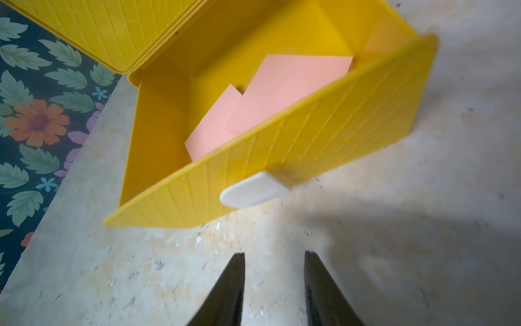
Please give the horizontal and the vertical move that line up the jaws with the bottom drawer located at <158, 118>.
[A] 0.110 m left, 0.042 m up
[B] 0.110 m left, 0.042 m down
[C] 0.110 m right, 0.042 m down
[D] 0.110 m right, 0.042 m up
A
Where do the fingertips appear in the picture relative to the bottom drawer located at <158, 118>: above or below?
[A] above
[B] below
B
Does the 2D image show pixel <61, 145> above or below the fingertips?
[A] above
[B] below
A
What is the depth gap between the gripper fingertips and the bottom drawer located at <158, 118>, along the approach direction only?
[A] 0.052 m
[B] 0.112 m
B
